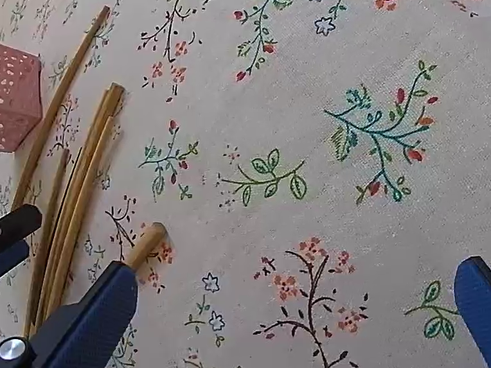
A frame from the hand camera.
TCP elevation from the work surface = 0.023 meters
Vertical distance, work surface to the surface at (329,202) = 0.000 meters
